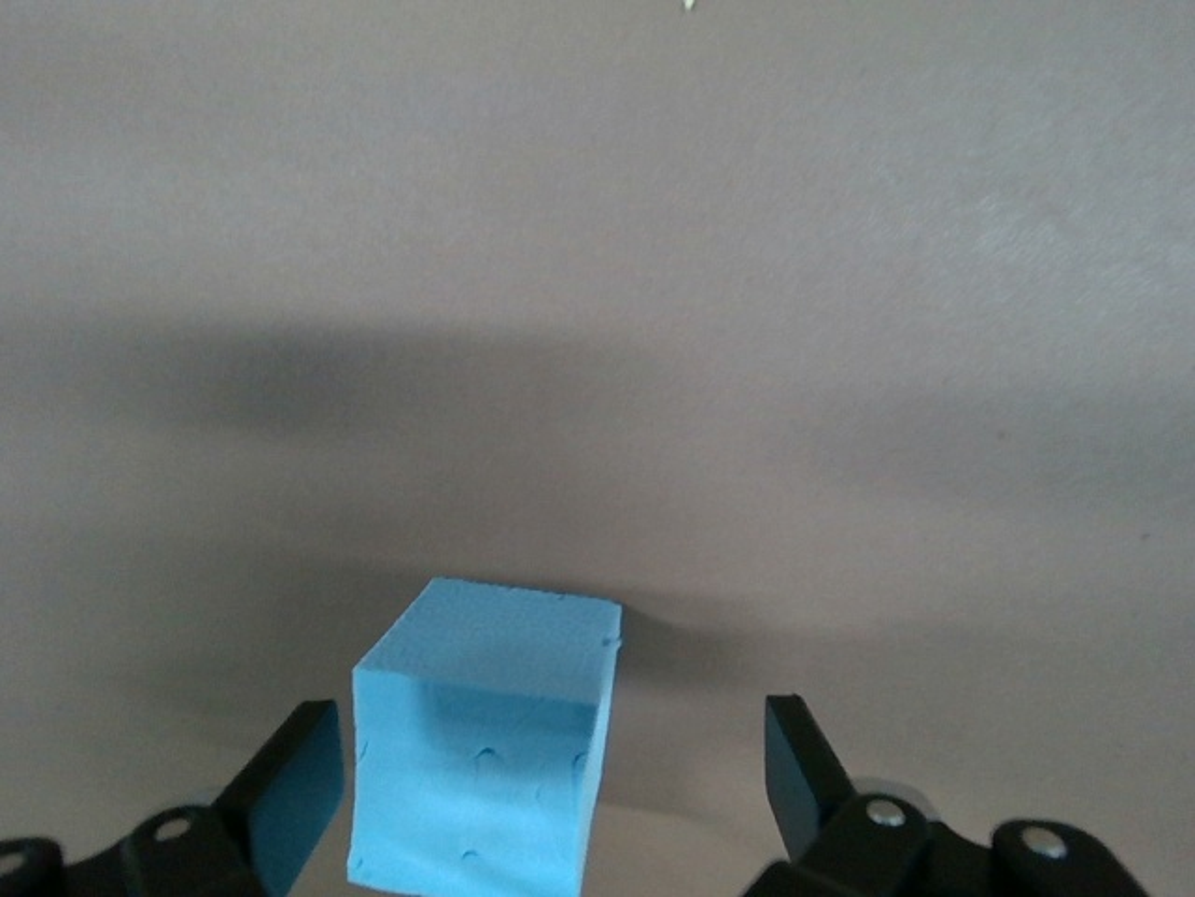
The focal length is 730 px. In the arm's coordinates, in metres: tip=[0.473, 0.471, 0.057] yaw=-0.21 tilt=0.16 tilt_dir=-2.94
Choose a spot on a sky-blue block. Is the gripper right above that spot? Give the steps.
Sky-blue block: pixel (486, 748)
Spot straight below the gripper: (554, 714)
Error right in the image ≈ -0.015 m
Error up in the image ≈ -0.007 m
Image right, in the arm's axes = (cos(yaw), sin(yaw)) = (cos(-0.21), sin(-0.21)) = (0.978, -0.208)
Image up, in the arm's axes = (-sin(yaw), cos(yaw)) = (0.208, 0.978)
Move = error right · image right + error up · image up = -0.015 · (0.978, -0.208) + (-0.007) · (0.208, 0.978) = (-0.016, -0.004) m
New position = tip + move = (0.473, 0.471) + (-0.016, -0.004) = (0.457, 0.467) m
Distance to move = √((-0.016)² + (-0.004)²) = 0.016 m
Lined up (within 0.02 m)? 0.016 < 0.02, so yes
